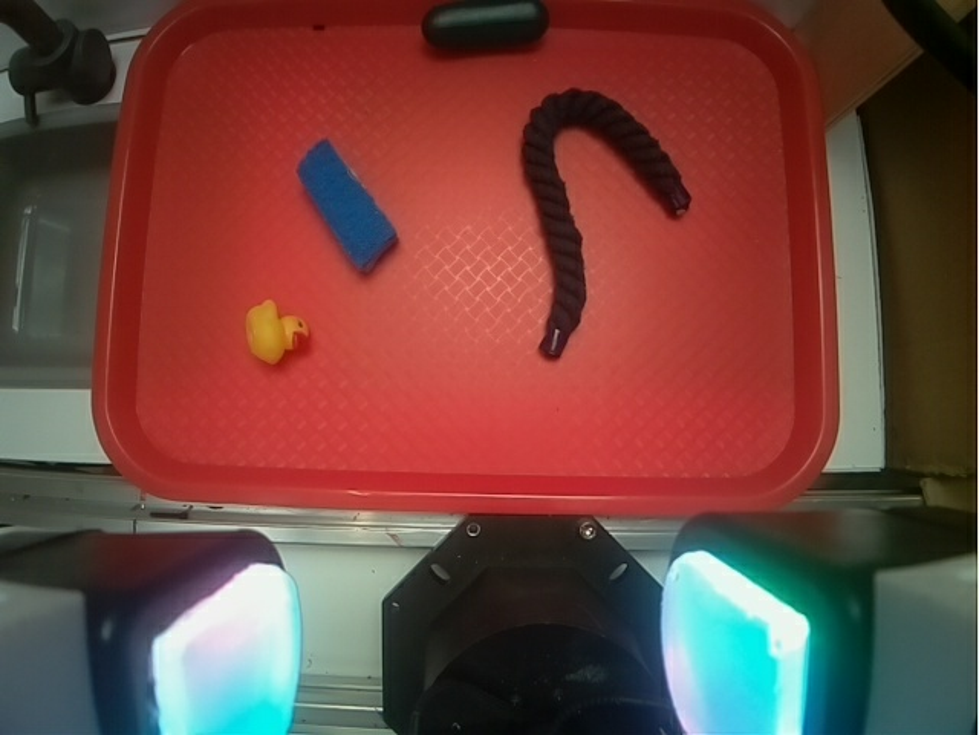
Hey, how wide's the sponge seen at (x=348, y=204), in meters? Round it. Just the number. 0.03
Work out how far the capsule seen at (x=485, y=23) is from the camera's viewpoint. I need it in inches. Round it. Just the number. 11
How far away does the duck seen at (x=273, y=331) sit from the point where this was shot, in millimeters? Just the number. 262
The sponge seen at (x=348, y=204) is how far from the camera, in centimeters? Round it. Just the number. 27
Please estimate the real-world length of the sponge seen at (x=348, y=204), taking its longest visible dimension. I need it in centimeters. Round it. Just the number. 7
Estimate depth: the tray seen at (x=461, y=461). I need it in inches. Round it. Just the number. 11
